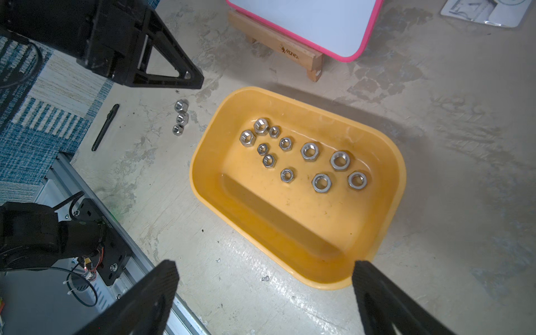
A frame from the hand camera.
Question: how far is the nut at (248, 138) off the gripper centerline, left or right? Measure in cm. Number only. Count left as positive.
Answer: 3.0

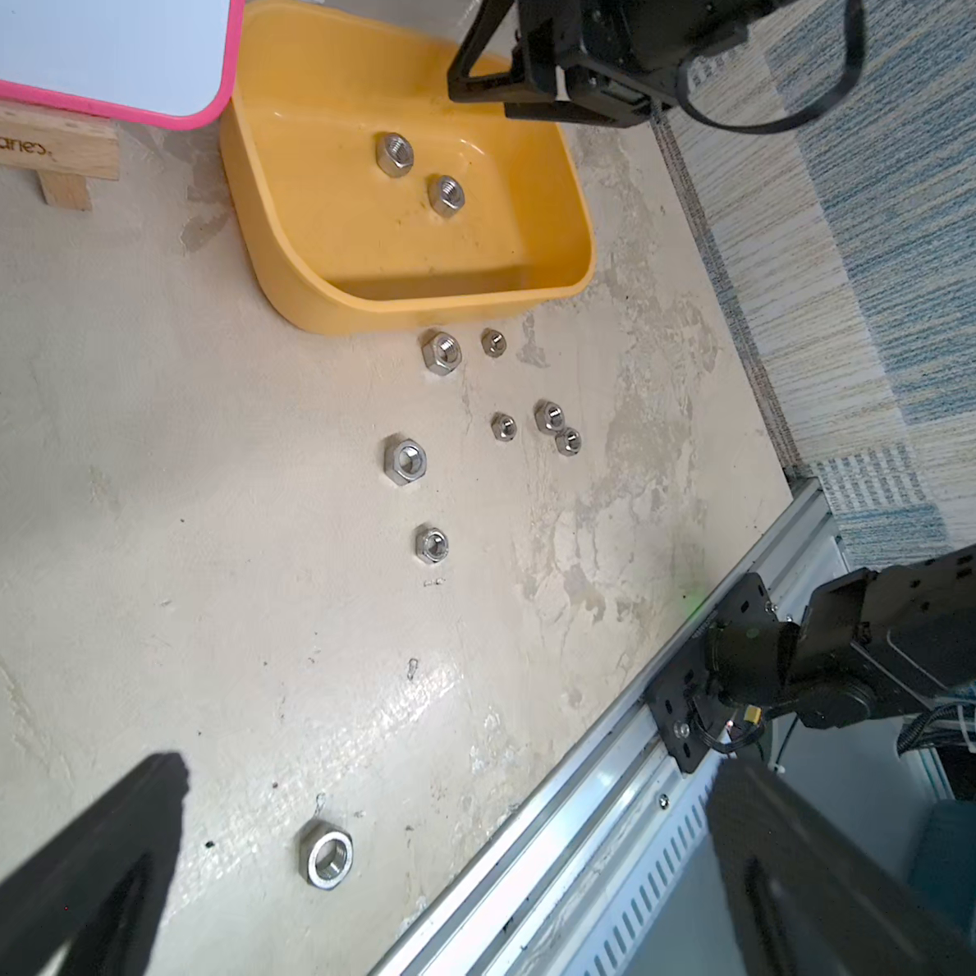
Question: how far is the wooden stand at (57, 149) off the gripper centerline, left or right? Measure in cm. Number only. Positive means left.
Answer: 16.1

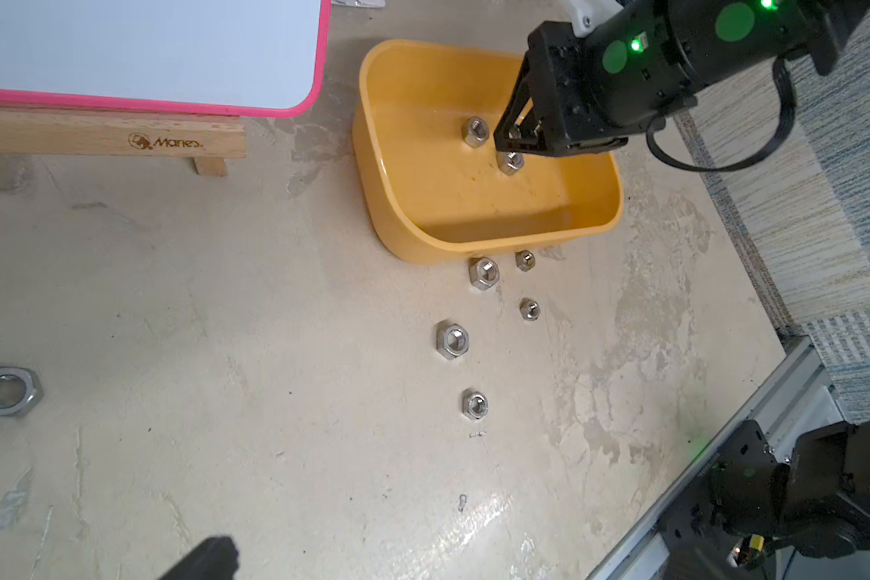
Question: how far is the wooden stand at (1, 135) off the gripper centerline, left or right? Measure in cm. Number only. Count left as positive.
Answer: 22.4

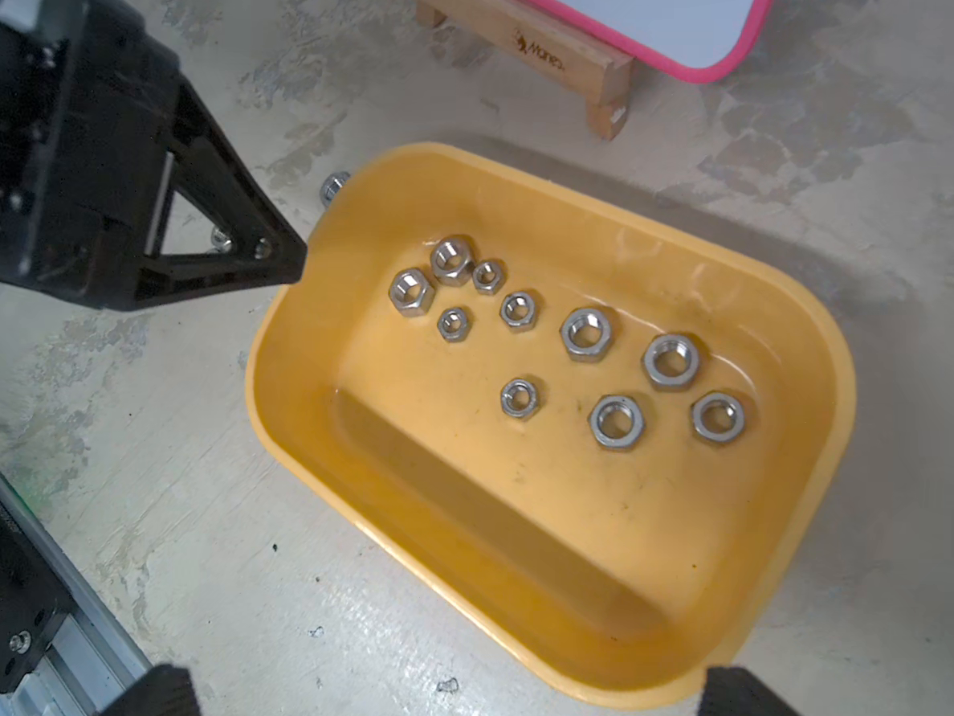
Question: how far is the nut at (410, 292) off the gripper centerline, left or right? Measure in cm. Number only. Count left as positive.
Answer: 2.5

